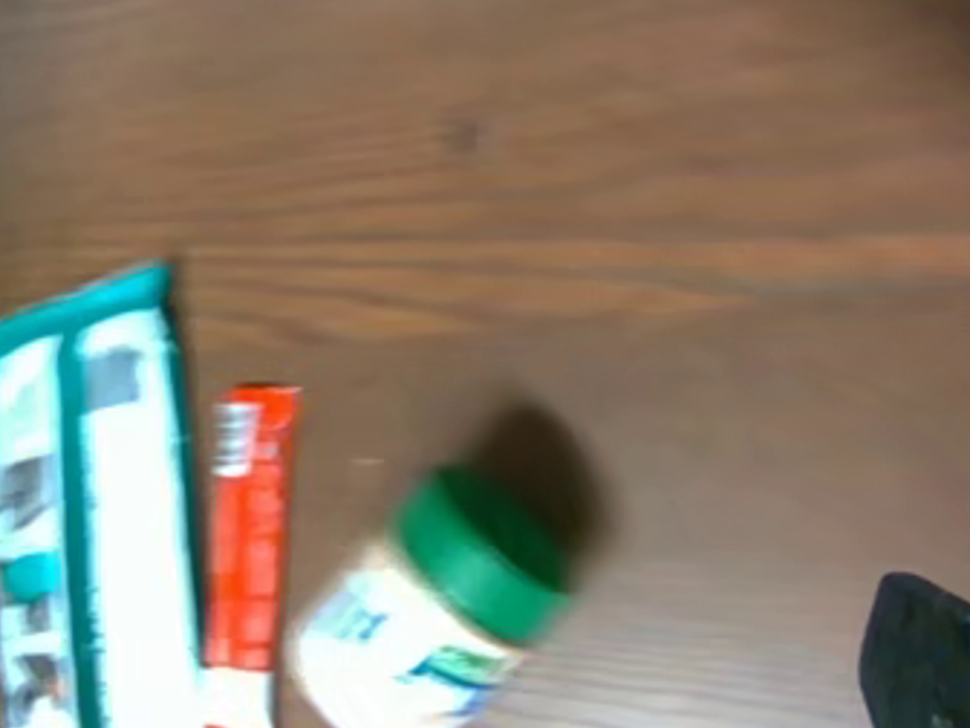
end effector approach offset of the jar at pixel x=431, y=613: 17.0 centimeters
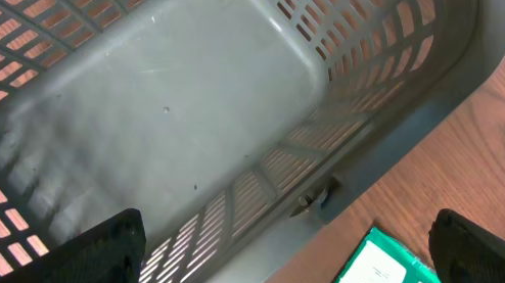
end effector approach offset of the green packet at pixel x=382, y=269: 20.9 centimeters
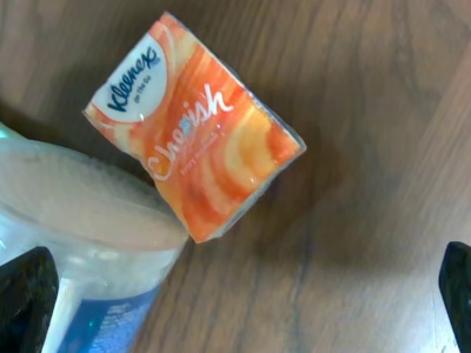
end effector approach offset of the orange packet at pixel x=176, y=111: 5.9 centimeters
